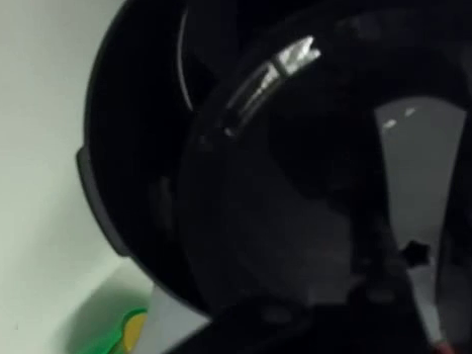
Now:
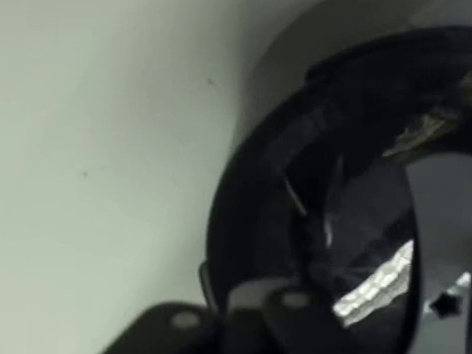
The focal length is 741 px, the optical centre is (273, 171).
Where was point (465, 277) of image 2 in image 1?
moved
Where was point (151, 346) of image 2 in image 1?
on the gripper
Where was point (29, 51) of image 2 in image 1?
out of view
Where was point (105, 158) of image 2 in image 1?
[10, 73]
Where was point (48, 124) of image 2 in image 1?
out of view
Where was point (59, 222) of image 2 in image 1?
out of view
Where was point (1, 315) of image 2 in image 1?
out of view
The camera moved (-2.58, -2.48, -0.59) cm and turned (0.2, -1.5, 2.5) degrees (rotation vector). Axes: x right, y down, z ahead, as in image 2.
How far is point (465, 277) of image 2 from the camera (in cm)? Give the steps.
Match in image 1: it moved, so can't triangulate
Depth by eye: about 17.2 cm
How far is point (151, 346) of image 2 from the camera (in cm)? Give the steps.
Match in image 1: it moves with the camera, so can't triangulate
Depth by eye: about 11.2 cm
